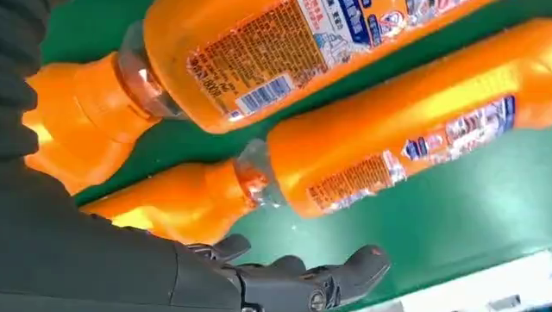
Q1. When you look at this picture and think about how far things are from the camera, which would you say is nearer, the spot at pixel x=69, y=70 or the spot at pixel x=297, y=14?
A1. The spot at pixel x=297, y=14.

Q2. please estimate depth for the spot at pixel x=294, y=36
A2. 19.2 cm.

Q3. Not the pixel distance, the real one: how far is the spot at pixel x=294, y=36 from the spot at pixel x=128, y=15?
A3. 12.4 cm.

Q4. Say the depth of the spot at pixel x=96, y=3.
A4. 24.2 cm.

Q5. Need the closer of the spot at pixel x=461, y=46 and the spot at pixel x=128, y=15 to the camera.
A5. The spot at pixel x=128, y=15.

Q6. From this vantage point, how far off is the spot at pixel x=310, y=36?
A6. 19.4 cm.

